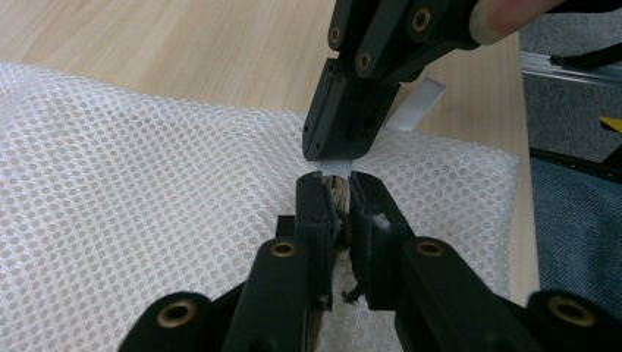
How far back is the point at (515,71) relative to the point at (355,122), as seen by the camera? Use centimetres. Round it. Number only.
5
Would the point at (79,248) be farther from the viewpoint than the point at (27,82)?
No
Which of the point at (173,204) or the point at (371,41) is the shorter distance from the camera?
point at (371,41)
Work out how far the point at (336,109) is from the camera's viewpoint. Use centimetres. Round it. Number only.
11
What's the 3D distance the point at (173,204) to the point at (27,82)? Use centimetres. Round it. Number only.
10
